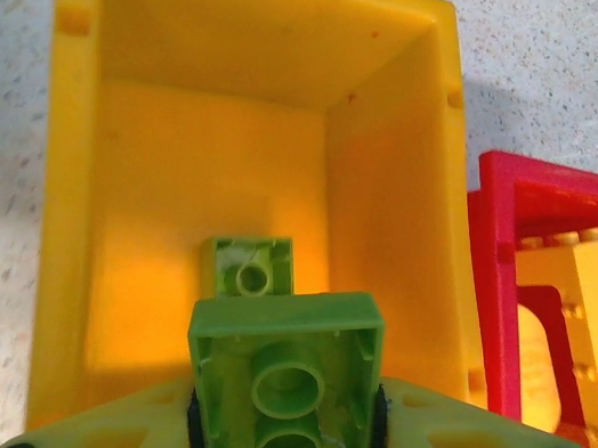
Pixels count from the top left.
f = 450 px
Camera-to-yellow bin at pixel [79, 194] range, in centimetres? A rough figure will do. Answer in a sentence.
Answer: From where the picture was taken, the yellow bin at pixel [79, 194] is about 10 centimeters away.
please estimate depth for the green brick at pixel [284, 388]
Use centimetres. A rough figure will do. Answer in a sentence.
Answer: Along the camera's viewing axis, the green brick at pixel [284, 388] is 8 centimeters out.
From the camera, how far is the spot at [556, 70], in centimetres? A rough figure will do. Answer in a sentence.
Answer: Along the camera's viewing axis, the spot at [556, 70] is 30 centimeters out.
